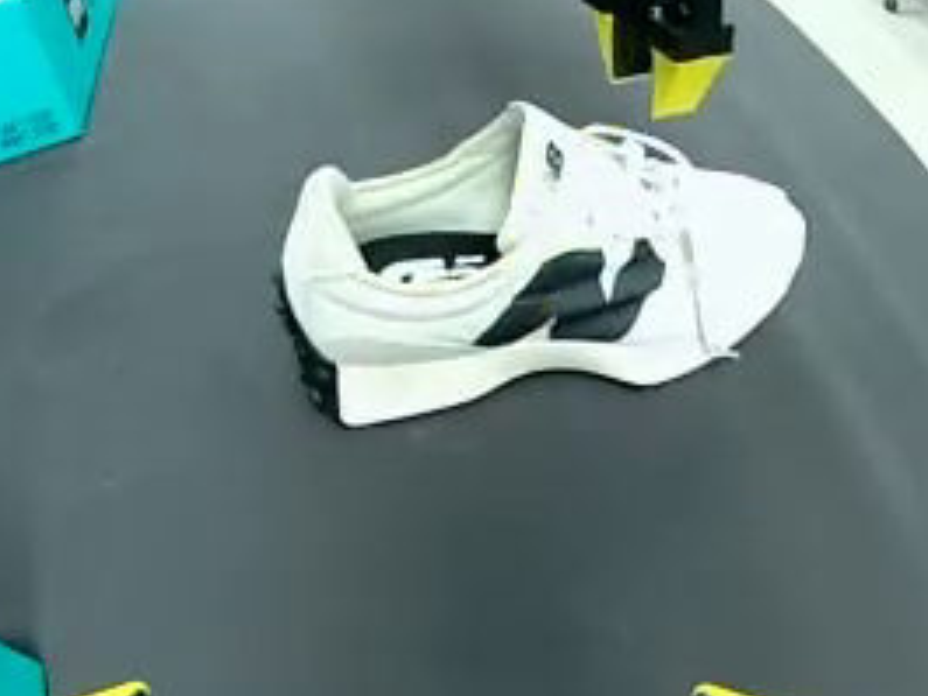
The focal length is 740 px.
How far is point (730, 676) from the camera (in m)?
0.297
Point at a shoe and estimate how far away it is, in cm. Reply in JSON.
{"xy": [551, 246], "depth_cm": 31.5}
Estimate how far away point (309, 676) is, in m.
0.307
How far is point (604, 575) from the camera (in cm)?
32.5
